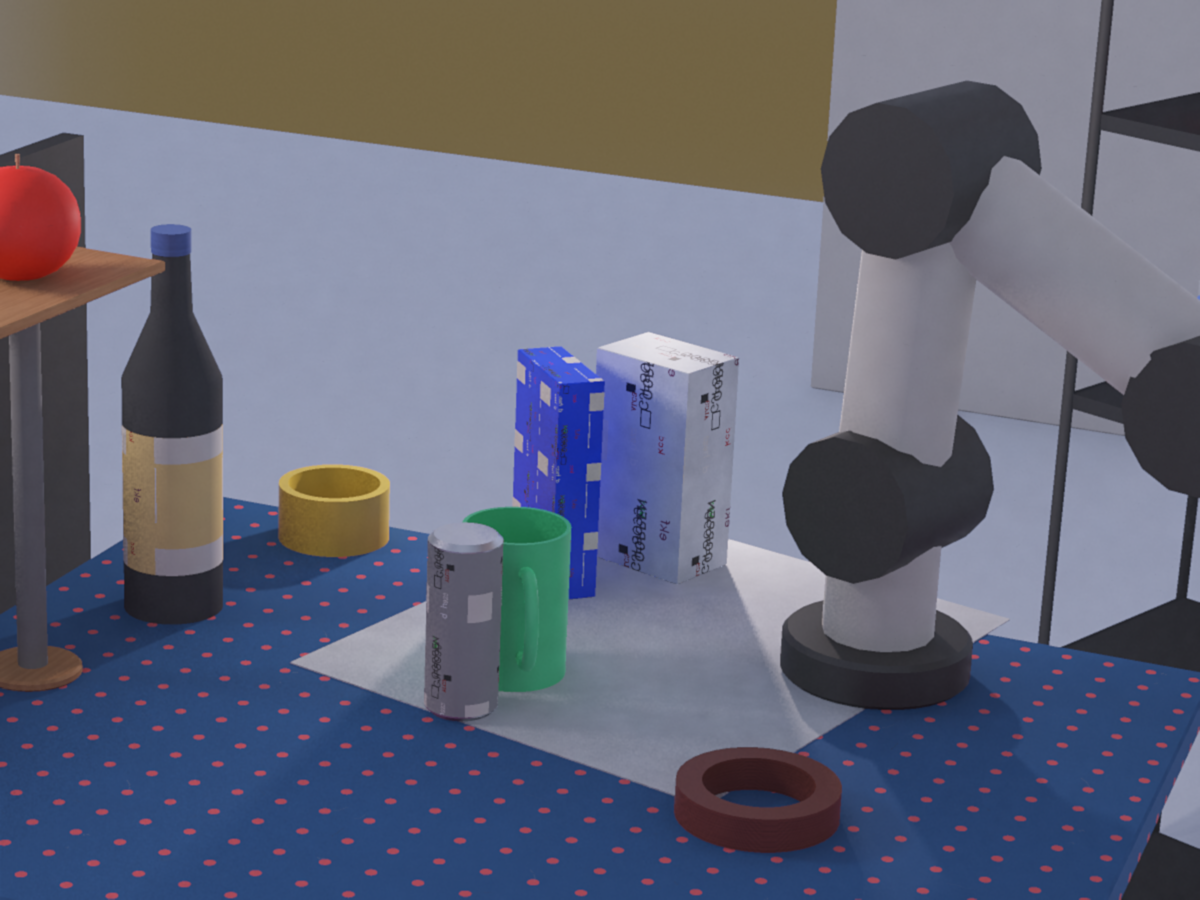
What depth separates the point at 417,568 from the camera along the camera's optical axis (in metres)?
2.29

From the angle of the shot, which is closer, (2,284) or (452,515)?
(2,284)

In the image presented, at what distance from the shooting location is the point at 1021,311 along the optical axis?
1.98 metres

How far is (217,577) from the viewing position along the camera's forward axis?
2172 millimetres

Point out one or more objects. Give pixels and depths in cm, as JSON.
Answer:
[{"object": "can", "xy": [463, 621], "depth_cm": 198.0}, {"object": "bottle", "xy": [172, 452], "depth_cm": 211.3}]

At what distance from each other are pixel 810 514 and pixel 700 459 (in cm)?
22.3

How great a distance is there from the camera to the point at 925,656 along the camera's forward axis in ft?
6.78

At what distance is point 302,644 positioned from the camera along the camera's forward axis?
6.995 feet

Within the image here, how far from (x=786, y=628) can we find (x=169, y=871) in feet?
1.78

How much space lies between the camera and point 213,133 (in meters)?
7.19

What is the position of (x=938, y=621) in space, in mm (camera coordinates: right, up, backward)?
(255, -129, -2133)

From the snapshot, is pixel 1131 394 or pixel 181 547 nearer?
pixel 1131 394

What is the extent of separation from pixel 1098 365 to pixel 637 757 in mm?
420

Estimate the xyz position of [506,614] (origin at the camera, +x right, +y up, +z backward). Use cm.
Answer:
(-6.8, -11.9, -204.2)

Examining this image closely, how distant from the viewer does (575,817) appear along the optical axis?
1.88 meters

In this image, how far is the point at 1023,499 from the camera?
189.34 inches

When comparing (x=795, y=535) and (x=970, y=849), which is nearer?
(x=970, y=849)

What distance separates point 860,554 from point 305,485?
548 millimetres
